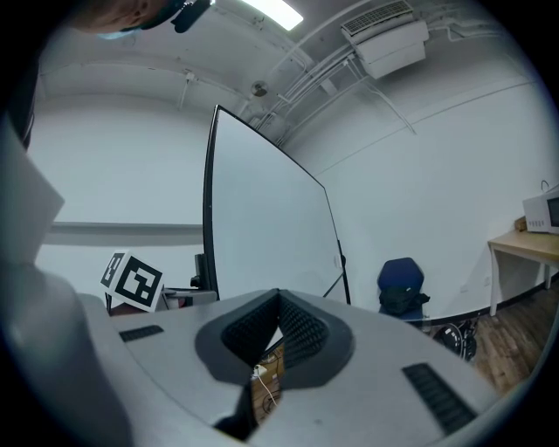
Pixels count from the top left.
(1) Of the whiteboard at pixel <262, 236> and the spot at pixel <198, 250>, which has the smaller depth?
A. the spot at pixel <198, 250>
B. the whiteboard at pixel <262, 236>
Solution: B.
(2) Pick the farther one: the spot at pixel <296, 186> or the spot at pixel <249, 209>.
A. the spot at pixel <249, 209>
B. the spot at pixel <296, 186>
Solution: B.
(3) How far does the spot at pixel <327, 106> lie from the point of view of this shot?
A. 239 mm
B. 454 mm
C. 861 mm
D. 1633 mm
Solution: D.
